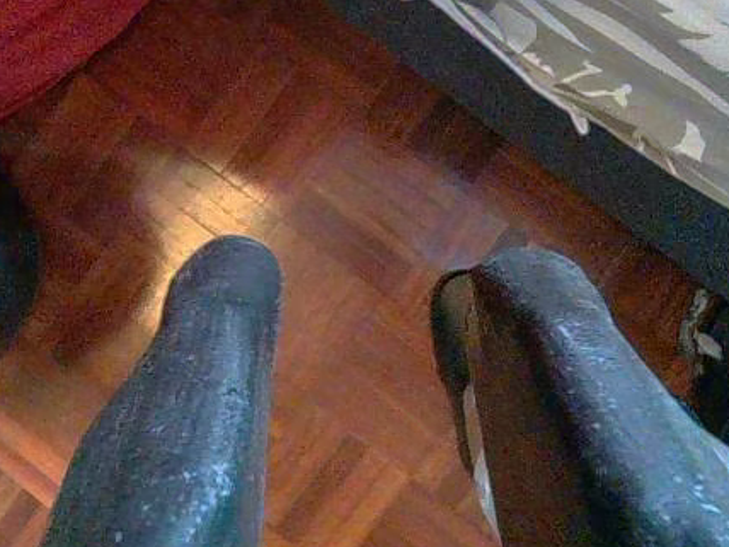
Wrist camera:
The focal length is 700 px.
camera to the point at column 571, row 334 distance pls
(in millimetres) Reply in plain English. The point at column 571, row 334 sits 74 millimetres from the camera.
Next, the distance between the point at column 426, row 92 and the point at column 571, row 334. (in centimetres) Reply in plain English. The vector from the point at column 426, row 92 to the point at column 571, row 334 has a length of 59.6 centimetres.
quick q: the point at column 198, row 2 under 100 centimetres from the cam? yes
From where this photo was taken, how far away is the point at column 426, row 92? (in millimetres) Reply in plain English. From the viewpoint of this photo, the point at column 426, row 92 is 642 millimetres away.
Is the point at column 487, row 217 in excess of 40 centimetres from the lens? yes
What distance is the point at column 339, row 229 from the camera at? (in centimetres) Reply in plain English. Measured from the camera, the point at column 339, row 229 is 65.3 centimetres away.
